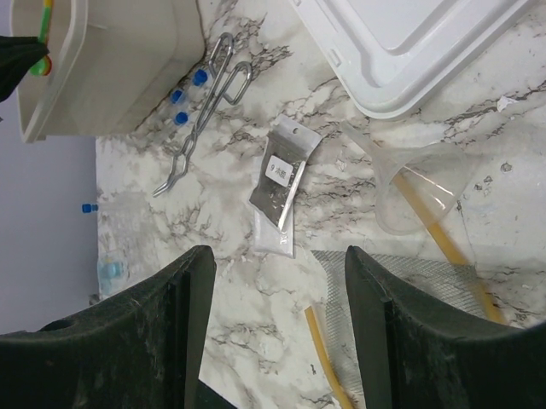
A straight line from the surface at (383,104) to the surface at (302,189) would be 10.9 centimetres long.
Between the surface at (302,189) and the surface at (446,181), the lens is nearest to the surface at (446,181).
By my estimate, the surface at (521,90) is 19.9 centimetres from the camera.
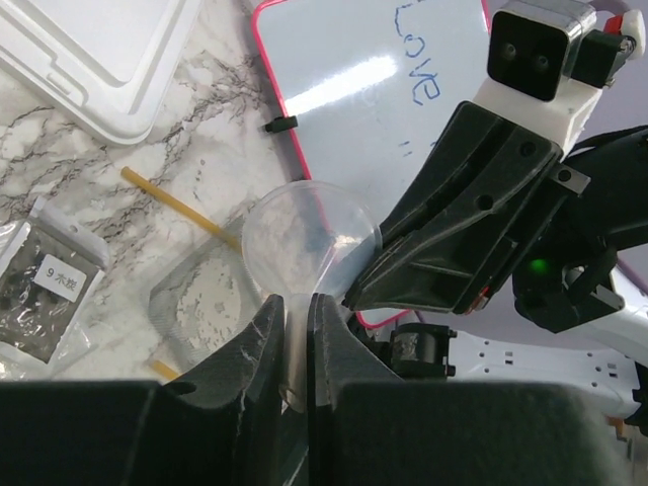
A straight line from the surface at (451,366) to the surface at (493,153) would be 33.6 centimetres long.
Between the surface at (446,386) and the surface at (75,109), the lens is nearest to the surface at (446,386).
By my estimate, the surface at (166,288) is 35.6 centimetres from the camera.
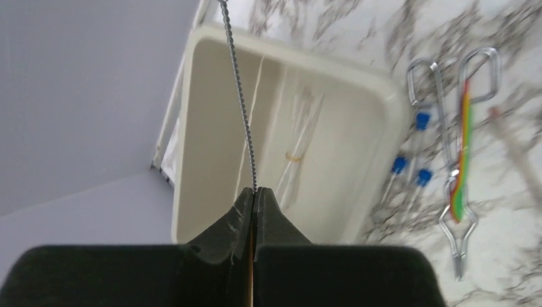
A straight line from the surface at (124,143) to the surface at (354,91) would be 44.7 centimetres long.
Between the surface at (124,143) and the surface at (149,52), the lens is nearest to the surface at (149,52).
By my estimate, the surface at (282,201) is 44.1 centimetres from the camera.
